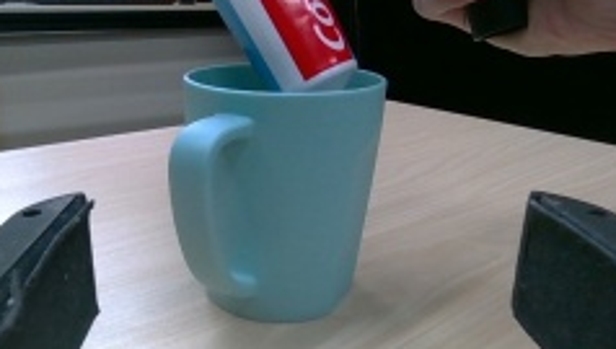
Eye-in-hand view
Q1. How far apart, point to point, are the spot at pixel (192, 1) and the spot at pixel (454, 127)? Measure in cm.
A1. Just about 133.2 cm.

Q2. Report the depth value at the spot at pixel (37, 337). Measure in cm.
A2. Somewhere near 7.2 cm.

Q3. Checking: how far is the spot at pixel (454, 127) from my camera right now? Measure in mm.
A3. It's 610 mm away.

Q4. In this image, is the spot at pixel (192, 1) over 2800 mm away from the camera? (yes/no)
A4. No.

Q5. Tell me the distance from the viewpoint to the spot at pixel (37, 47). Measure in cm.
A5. Its depth is about 136.8 cm.

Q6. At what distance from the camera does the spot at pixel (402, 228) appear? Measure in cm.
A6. That's 35.0 cm.

